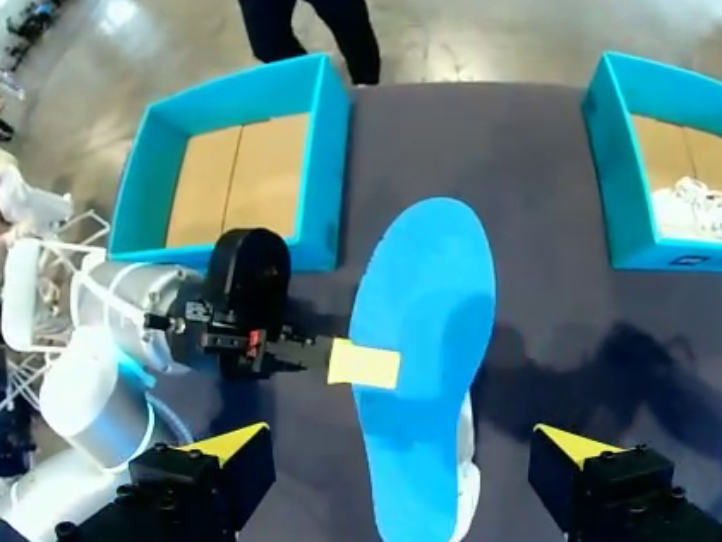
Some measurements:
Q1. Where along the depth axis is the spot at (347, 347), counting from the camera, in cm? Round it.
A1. Roughly 21cm from the viewpoint.

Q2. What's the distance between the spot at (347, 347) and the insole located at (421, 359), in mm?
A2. Best guess: 44mm.

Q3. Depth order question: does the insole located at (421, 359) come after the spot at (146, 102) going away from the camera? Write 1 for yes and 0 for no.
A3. 0

